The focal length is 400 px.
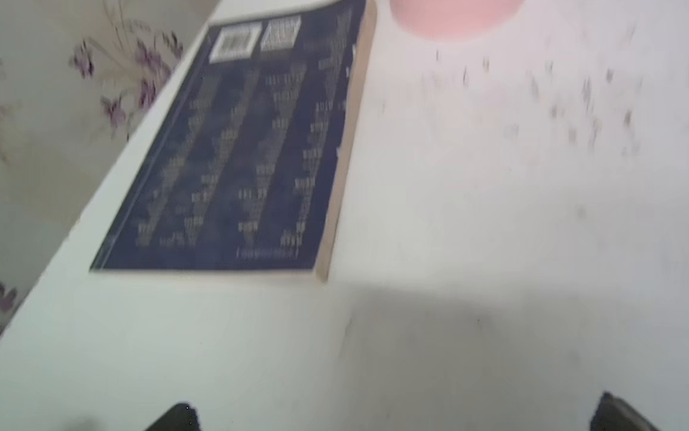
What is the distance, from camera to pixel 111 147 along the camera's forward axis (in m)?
0.346

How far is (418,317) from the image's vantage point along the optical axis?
16.2 centimetres

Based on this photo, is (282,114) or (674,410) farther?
(282,114)

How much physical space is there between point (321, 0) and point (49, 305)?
238 millimetres

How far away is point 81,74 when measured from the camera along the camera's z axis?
0.322m

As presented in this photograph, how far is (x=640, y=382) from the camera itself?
0.407 feet

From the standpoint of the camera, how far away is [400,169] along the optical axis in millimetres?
199

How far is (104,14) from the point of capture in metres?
0.331

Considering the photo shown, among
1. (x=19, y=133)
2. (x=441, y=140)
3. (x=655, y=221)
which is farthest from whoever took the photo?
(x=19, y=133)

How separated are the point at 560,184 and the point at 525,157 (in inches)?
0.79

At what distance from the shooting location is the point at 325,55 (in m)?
0.245

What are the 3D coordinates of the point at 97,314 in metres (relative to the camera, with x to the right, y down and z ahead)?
(-0.120, 0.045, 0.221)

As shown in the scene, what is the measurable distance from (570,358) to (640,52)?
0.488 ft

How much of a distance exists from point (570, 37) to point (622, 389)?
0.166 meters

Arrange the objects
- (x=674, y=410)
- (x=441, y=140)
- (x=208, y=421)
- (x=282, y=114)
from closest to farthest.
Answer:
1. (x=674, y=410)
2. (x=208, y=421)
3. (x=441, y=140)
4. (x=282, y=114)

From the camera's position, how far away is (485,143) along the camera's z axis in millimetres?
188

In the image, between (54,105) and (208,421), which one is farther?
(54,105)

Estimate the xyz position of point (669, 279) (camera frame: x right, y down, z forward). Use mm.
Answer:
(119, 22, 134)

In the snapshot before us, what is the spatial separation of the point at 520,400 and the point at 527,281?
4.1cm

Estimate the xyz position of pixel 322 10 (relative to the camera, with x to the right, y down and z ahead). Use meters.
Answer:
(-0.013, -0.129, 0.268)

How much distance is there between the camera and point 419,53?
0.763ft

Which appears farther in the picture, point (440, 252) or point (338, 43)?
point (338, 43)

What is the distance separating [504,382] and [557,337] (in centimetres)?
2.5
